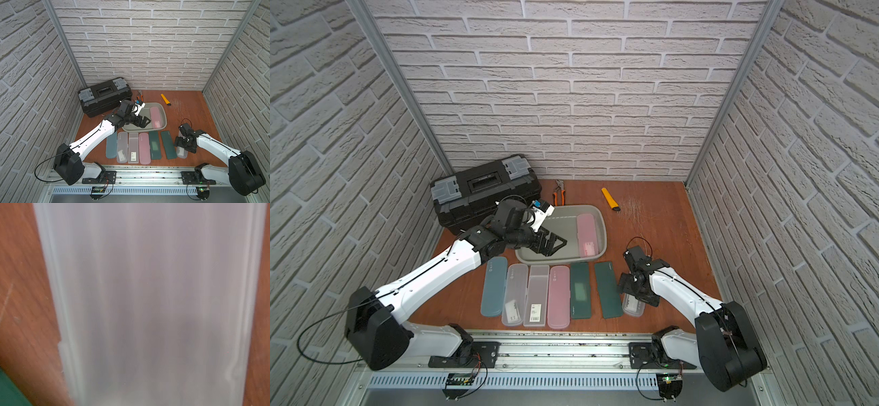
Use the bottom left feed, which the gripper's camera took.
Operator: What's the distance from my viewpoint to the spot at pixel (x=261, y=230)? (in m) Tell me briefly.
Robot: About 0.071 metres from the camera.
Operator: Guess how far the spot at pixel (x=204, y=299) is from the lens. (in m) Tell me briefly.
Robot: Depth: 0.081 metres.
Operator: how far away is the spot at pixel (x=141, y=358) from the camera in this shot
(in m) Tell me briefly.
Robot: Somewhere near 0.090 metres.
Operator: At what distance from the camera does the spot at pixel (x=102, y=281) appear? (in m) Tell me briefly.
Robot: About 0.087 metres.
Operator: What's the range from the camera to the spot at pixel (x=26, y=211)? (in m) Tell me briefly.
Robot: That's 0.086 metres.
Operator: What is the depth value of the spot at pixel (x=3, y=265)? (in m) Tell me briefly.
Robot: Roughly 0.092 metres from the viewpoint.
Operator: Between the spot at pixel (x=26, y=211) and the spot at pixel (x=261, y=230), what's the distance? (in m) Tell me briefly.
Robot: Around 0.097 metres.
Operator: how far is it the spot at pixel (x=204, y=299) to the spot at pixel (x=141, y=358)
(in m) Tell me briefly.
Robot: Around 0.041 metres, point to point.
